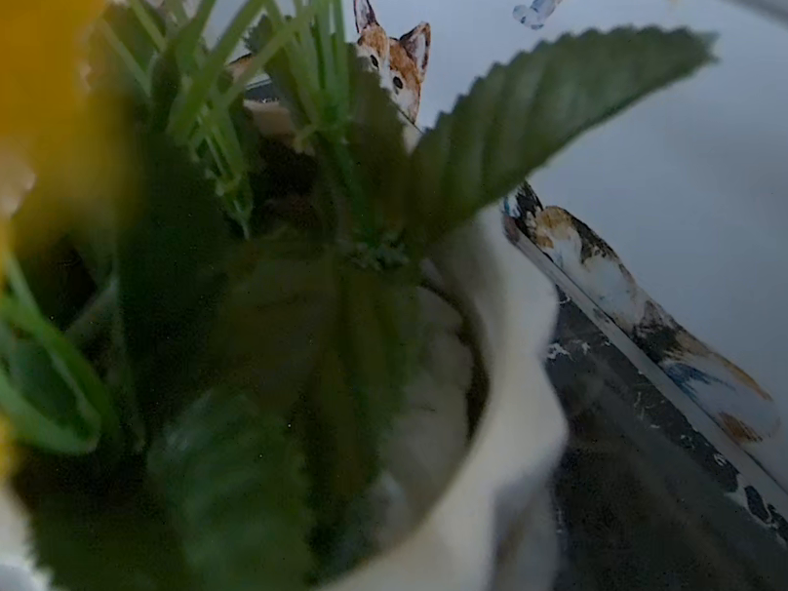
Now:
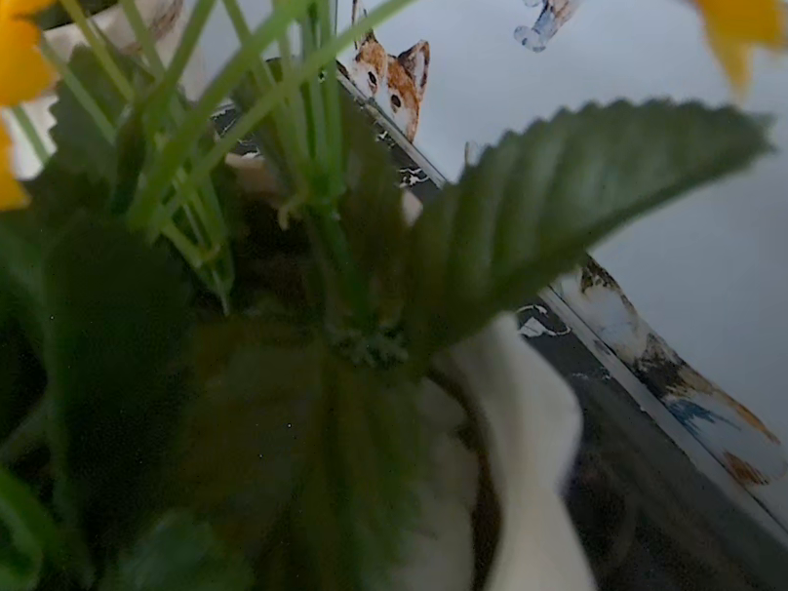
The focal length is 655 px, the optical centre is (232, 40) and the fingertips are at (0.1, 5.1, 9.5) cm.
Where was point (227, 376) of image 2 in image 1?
[252, 282]
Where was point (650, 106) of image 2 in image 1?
[616, 33]
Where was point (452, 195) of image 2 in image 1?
[447, 122]
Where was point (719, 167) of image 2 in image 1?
[670, 76]
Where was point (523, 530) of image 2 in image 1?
[506, 387]
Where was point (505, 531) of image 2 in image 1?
[492, 392]
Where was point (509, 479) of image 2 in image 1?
[496, 354]
